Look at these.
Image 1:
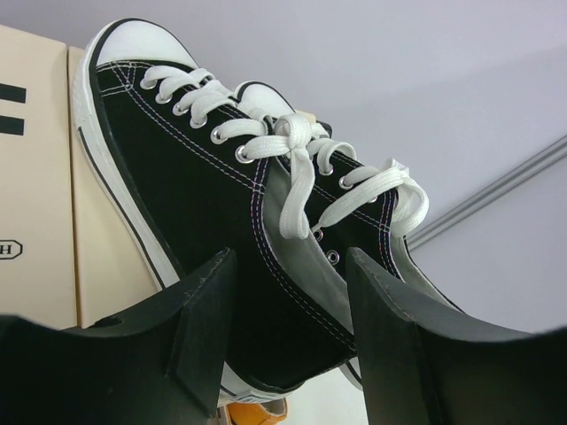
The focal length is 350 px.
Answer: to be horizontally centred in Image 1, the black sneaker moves right.
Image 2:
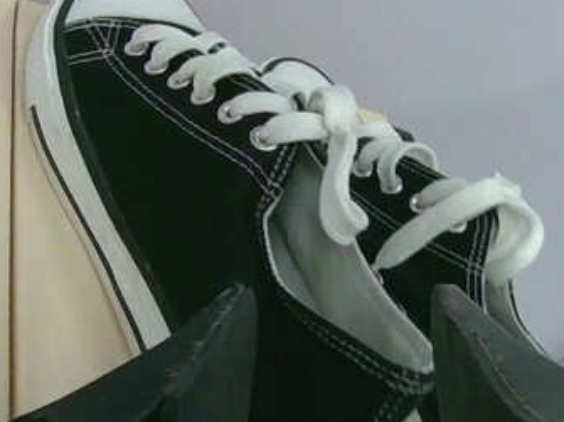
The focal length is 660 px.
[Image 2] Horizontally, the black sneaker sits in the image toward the left.
